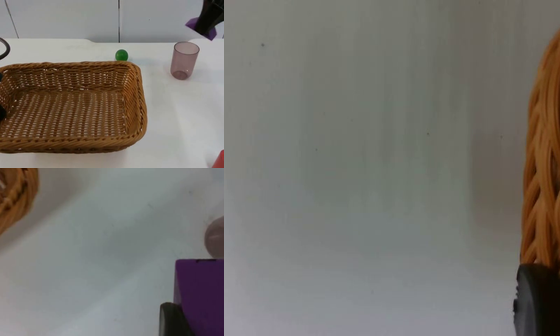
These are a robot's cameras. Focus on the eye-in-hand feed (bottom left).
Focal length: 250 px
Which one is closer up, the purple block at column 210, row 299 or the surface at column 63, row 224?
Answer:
the purple block at column 210, row 299
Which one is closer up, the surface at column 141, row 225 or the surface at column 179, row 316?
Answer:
the surface at column 179, row 316
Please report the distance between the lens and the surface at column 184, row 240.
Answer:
about 36.0 cm
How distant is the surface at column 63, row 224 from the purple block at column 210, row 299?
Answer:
about 26.9 cm
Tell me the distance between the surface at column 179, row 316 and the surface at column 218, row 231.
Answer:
about 24.9 cm
